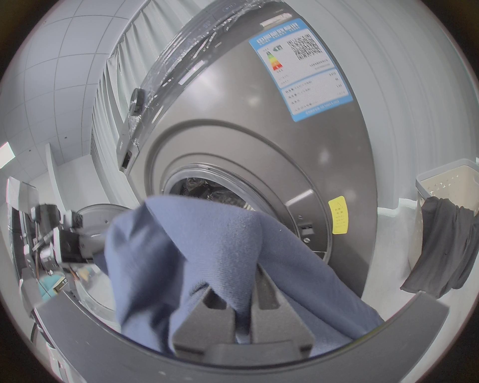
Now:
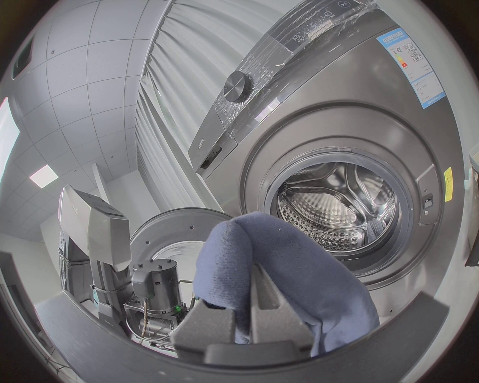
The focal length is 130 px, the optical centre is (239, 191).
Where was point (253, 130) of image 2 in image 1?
[146, 141]
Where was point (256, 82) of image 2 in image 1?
[146, 99]
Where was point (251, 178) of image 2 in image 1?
[153, 182]
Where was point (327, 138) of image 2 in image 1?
[194, 155]
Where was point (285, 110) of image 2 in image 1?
[162, 127]
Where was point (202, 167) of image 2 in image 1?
[123, 167]
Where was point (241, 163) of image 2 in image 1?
[143, 168]
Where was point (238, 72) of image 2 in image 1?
[137, 89]
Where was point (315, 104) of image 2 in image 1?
[180, 123]
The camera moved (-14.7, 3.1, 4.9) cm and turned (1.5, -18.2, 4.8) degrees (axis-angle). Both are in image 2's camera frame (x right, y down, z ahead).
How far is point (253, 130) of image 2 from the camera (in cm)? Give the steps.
Same point in image 1: (146, 141)
Lens distortion: too large to triangulate
Depth by eye: about 22.9 cm
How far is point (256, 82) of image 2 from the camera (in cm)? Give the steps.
Same point in image 1: (146, 99)
Lens distortion: too large to triangulate
Depth by eye: about 17.5 cm
